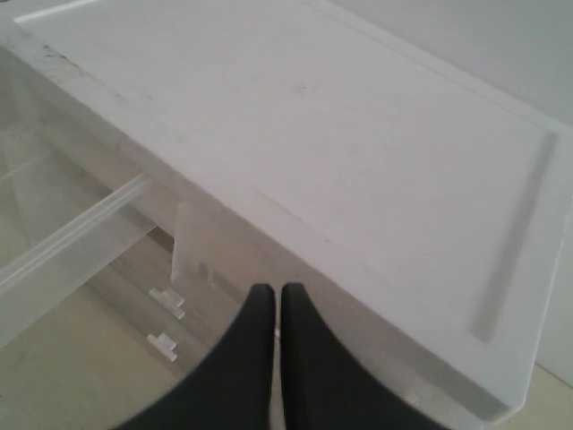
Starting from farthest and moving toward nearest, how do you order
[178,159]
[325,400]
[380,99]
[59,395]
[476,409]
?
[59,395] → [380,99] → [178,159] → [476,409] → [325,400]

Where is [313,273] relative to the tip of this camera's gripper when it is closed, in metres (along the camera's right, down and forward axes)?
(0.013, 0.002, 0.074)

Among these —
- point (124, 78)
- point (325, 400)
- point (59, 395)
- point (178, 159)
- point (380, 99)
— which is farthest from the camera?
point (59, 395)

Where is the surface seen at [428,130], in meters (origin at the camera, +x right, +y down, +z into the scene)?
(0.093, -0.043, 0.289)

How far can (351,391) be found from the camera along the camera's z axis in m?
0.069

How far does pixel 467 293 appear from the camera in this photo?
204 millimetres

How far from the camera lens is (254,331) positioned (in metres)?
0.089

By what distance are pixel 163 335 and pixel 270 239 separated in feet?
0.654

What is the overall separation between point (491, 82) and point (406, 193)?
0.533 ft

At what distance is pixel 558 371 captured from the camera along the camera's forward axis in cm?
45.6

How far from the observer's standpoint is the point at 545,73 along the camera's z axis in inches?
12.61

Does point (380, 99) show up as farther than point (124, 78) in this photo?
Yes

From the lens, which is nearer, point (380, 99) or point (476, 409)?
point (476, 409)

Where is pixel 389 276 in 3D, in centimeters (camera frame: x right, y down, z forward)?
(4.8, 3.6, 20.2)

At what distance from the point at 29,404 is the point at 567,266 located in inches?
18.08

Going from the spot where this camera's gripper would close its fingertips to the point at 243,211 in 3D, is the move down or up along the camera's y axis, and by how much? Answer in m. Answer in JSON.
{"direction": "up", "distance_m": 0.025}

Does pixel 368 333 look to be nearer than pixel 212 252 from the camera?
Yes

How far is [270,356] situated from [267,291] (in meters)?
0.026

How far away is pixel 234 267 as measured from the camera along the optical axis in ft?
0.769

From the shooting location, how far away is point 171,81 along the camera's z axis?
0.867 ft

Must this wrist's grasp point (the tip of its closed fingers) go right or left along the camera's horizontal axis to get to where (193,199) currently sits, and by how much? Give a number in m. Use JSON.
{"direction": "left", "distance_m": 0.045}

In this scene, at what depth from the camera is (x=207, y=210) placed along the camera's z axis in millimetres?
217

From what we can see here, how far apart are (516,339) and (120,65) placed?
251 millimetres

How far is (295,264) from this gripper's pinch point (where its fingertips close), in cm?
7.9

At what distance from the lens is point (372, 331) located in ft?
0.625

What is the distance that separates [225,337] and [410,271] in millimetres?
138

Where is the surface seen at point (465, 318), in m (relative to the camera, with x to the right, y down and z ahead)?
(0.078, 0.053, 0.194)
